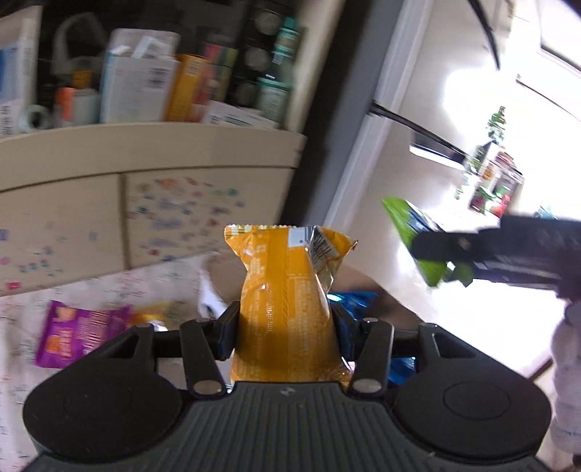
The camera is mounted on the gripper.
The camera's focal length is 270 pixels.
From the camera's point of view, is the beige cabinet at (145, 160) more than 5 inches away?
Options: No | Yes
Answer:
Yes
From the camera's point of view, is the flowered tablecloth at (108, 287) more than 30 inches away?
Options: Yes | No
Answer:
No
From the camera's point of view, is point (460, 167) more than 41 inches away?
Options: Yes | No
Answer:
No
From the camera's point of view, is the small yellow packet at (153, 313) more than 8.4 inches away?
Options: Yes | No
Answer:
Yes
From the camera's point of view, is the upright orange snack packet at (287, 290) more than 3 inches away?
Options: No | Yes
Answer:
Yes
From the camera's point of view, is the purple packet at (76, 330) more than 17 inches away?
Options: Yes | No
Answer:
No
